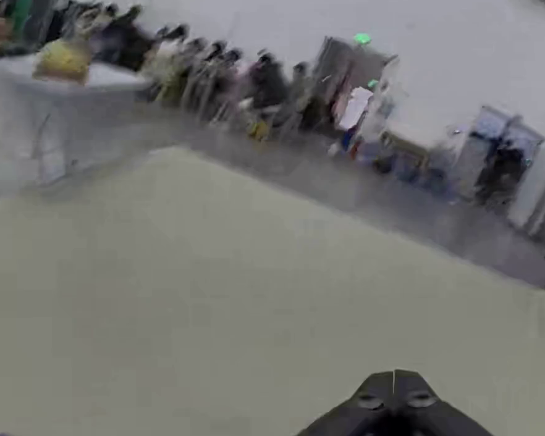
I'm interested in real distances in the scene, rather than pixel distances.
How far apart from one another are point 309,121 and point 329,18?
7.263 ft

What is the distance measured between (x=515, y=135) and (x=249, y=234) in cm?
735.2

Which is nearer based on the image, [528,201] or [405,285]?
[405,285]

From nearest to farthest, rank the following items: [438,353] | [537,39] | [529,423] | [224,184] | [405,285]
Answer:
[529,423] → [438,353] → [405,285] → [224,184] → [537,39]

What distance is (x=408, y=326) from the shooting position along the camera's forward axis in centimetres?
75.3

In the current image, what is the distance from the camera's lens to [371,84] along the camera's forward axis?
675.6cm

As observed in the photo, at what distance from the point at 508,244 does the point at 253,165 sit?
392.6 centimetres

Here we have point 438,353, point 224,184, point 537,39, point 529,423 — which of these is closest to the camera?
point 529,423

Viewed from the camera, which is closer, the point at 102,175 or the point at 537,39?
the point at 102,175

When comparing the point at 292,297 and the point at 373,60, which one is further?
the point at 373,60

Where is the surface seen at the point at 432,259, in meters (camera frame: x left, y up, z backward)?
(-0.603, -0.163, -1.233)

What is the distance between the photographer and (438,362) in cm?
64.5

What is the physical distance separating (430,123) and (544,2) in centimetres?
353.3

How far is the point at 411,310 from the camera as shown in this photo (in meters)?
0.830

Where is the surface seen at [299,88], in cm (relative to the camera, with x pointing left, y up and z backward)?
(-32.7, 193.8, -507.5)

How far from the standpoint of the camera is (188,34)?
708.4cm

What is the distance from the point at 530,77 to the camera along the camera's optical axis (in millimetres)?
5435

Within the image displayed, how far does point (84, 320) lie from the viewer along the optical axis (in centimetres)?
51.3

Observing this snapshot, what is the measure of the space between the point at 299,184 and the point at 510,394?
10.258 ft

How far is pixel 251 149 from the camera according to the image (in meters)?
4.337

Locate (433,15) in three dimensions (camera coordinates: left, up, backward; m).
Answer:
(-2.892, 4.089, -5.695)

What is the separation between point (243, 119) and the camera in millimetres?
4897

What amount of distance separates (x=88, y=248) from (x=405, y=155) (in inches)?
248.70
